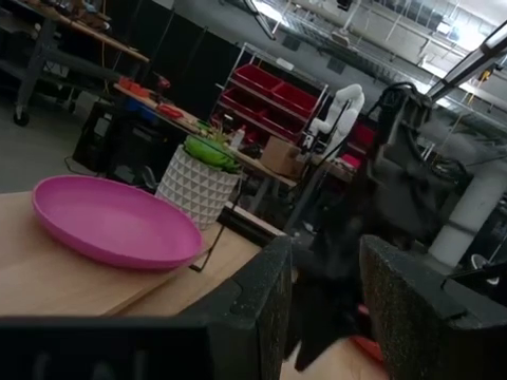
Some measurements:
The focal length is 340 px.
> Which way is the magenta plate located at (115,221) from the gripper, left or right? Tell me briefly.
Easy: left.
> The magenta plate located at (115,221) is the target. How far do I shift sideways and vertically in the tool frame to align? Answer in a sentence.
Move 10.0 inches left and 5.2 inches down.
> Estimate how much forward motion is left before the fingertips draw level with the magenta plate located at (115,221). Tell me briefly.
Approx. 12.3 inches.
